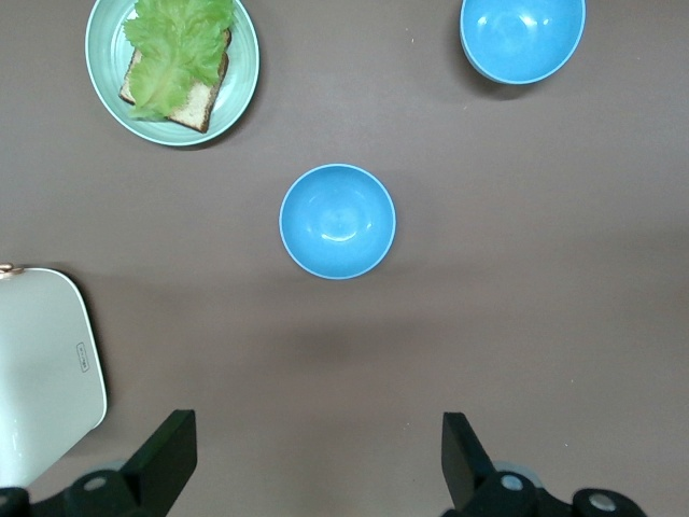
Q: Measure the surface at 236,106 to the surface at 94,473, straight line.
1. 0.465 m 2. 0.663 m 3. 0.327 m 4. 0.944 m
A: 1.
Q: Measure the surface at 589,415 to the surface at 125,22, straight line.
1. 0.343 m 2. 0.770 m 3. 0.514 m
A: 2.
Q: Measure the surface at 615,313 to the surface at 493,114, straight line.
1. 0.511 m 2. 0.312 m
A: 2.
Q: I need to know if the surface at 125,22 is closer than 0.8 m to the camera.
1. No 2. Yes
A: 2.
